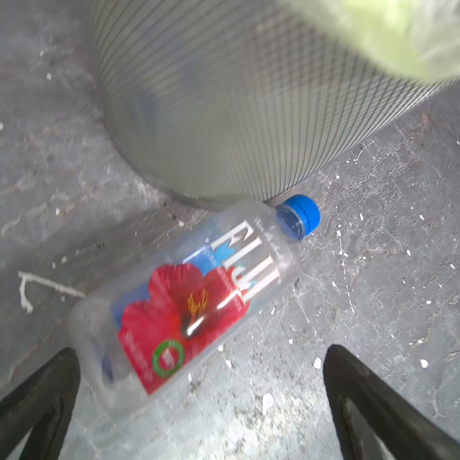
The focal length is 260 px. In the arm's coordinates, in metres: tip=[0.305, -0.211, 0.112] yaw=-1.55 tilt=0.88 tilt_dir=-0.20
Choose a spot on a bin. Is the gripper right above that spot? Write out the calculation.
Bin: at (234, 119)
Spot straight below the gripper: (186, 358)
Offset right in the picture: about 0.013 m
Offset up in the picture: about 0.101 m
Picture right, in the arm's axes = (cos(yaw), sin(yaw)) = (cos(-1.55), sin(-1.55)) = (0.021, -1.000)
Picture up, in the arm's axes = (-sin(yaw), cos(yaw)) = (1.000, 0.021)
Move = offset right * picture right + offset up * picture up = 0.013 * (0.021, -1.000) + 0.101 * (1.000, 0.021) = (0.101, -0.011) m
Goal = tip + move = (0.305, -0.211) + (0.101, -0.011) = (0.406, -0.222) m
Distance to move = sqrt(0.101^2 + (-0.011)^2) = 0.102 m
Lined up (within 0.02 m)? 0.102 >= 0.02, so no
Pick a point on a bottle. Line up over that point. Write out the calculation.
Bottle: at (186, 303)
Spot straight below the gripper: (186, 358)
Offset right in the picture: about -0.002 m
Offset up in the picture: about 0.024 m
Picture right, in the arm's axes = (cos(yaw), sin(yaw)) = (cos(-1.55), sin(-1.55)) = (0.021, -1.000)
Picture up, in the arm's axes = (-sin(yaw), cos(yaw)) = (1.000, 0.021)
Move = offset right * picture right + offset up * picture up = -0.002 * (0.021, -1.000) + 0.024 * (1.000, 0.021) = (0.024, 0.003) m
Goal = tip + move = (0.305, -0.211) + (0.024, 0.003) = (0.329, -0.208) m
Distance to move = sqrt(0.024^2 + 0.003^2) = 0.024 m
Already lined up (within 0.02 m)? 0.024 >= 0.02, so no
